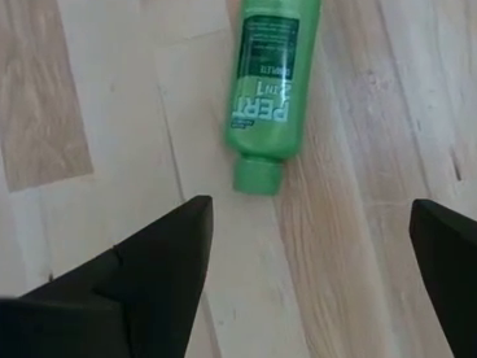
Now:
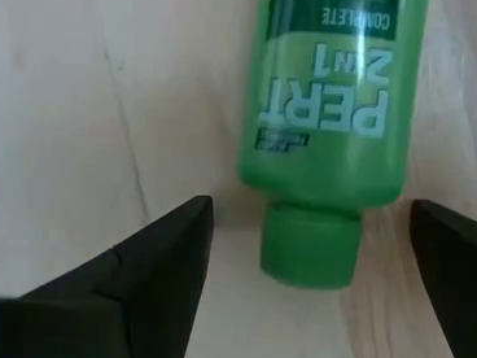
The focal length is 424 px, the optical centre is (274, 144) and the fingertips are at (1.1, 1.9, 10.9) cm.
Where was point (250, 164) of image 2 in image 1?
[228, 135]
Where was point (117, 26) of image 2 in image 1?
[164, 72]
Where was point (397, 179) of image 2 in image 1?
[296, 143]
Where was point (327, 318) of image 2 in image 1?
[267, 219]
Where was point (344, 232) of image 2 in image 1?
[274, 168]
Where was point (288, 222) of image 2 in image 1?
[246, 162]
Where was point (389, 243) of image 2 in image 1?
[302, 184]
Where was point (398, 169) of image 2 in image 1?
[297, 138]
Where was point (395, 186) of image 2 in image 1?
[296, 146]
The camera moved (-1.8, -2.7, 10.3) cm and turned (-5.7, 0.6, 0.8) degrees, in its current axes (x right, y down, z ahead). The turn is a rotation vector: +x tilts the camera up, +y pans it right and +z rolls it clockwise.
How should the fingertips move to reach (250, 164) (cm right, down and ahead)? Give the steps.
In image 1: (228, 135)
Lens distortion: small
Without the rotation = (228, 135) rotated by (5.7, -0.6, -0.8) degrees = (223, 93)
Disparity in y = 93 - 164 = -71 px
Pixels from centre = 93 - 144 = -51 px
Depth = (focal length · move down - pixels from centre · move ahead) / disparity = (424 · (-2.7) - (-51) · 10.3) / (-71) = (-1144.8 - (-525.3)) / (-71) = -619.5 / (-71) = 8.7 cm
Right of the camera = (x - centre x) · depth / focal length = (250 - 274) · 8.7 / 424 = -0.5 cm
Down from the camera = (y - centre y) · depth / focal length = (164 - 144) · 8.7 / 424 = 0.4 cm
From the fingertips = (right, down, depth) - fingertips = (-0.5, 0.4, 8.7) - (1.1, 1.9, 10.9) = (-1.6, -1.5, -2.2) cm
Between the fingers? no
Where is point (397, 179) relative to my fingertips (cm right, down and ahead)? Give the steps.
In image 1: (296, 143)
Lens distortion: small
Without the rotation = (296, 143) rotated by (5.7, -0.6, -0.8) degrees = (291, 100)
Disparity in x = 291 - 397 = -106 px
Pixels from centre = 291 - 274 = 17 px
Depth = (focal length · move right - pixels from centre · move ahead) / disparity = (424 · (-1.8) - 17 · 10.3) / (-106) = (-763.2 - 175.1) / (-106) = -938.3 / (-106) = 8.9 cm
Right of the camera = (x - centre x) · depth / focal length = (397 - 274) · 8.9 / 424 = 2.6 cm
Down from the camera = (y - centre y) · depth / focal length = (179 - 144) · 8.9 / 424 = 0.7 cm
From the fingertips = (right, down, depth) - fingertips = (2.6, 0.7, 8.9) - (1.1, 1.9, 10.9) = (1.5, -1.2, -2.0) cm
Between the fingers? maybe
